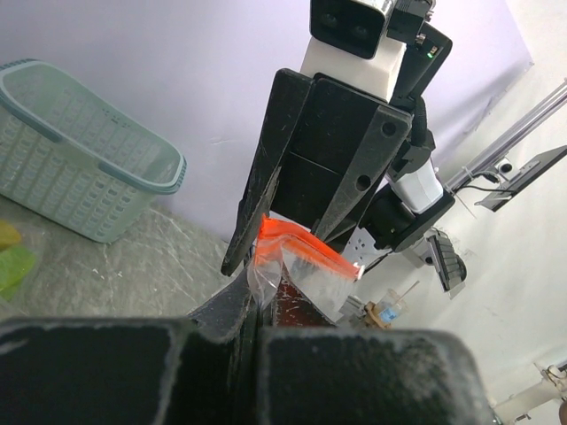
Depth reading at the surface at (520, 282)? 62.7 inches
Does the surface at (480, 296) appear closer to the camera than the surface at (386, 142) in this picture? no
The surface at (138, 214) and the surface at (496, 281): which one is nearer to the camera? the surface at (138, 214)
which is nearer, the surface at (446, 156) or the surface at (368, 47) the surface at (368, 47)
